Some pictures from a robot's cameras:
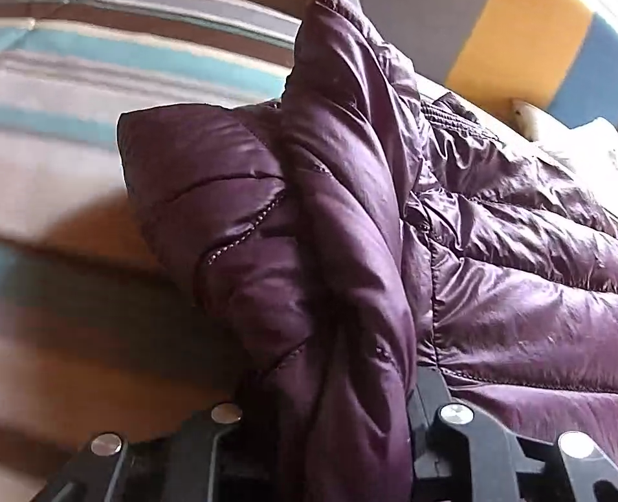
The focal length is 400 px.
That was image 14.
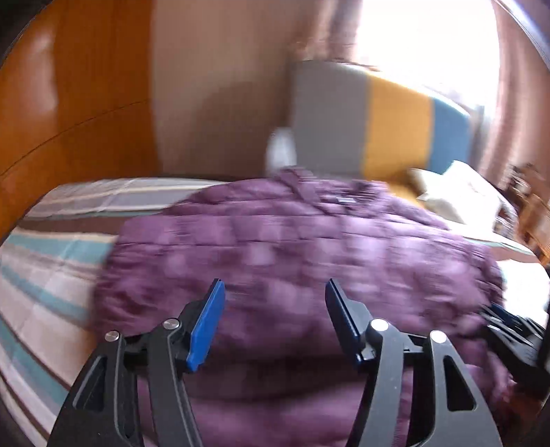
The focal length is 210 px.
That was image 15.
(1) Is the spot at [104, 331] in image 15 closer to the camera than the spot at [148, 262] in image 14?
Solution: yes
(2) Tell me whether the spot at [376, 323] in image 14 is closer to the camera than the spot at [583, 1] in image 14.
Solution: yes
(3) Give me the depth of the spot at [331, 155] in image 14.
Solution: 106 mm
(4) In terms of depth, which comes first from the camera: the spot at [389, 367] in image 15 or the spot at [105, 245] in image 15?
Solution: the spot at [389, 367] in image 15
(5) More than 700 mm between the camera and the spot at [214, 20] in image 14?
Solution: no
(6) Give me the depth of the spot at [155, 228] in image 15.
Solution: 191 mm
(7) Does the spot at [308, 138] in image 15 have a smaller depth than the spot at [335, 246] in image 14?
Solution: no
